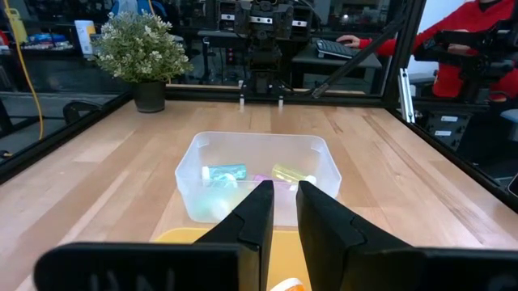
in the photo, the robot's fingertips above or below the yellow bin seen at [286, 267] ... above
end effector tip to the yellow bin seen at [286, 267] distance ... 188 mm
